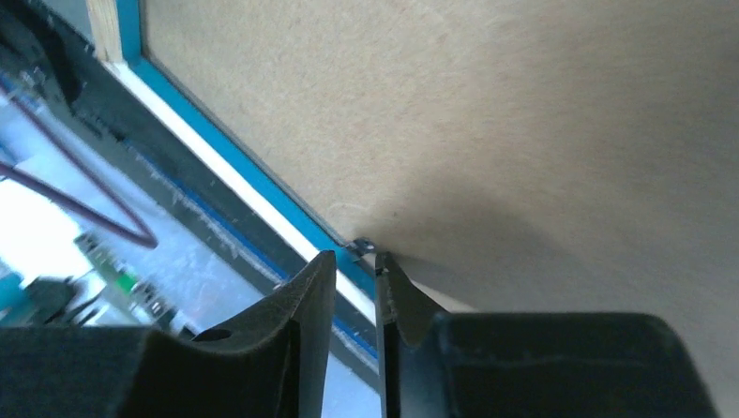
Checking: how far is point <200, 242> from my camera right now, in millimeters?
about 305 mm
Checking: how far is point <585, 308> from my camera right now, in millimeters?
about 114 mm
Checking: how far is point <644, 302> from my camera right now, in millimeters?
about 102 mm
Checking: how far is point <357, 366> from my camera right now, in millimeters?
about 276 mm
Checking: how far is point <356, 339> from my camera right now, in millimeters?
about 245 mm
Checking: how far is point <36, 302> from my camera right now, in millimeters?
about 2160 mm
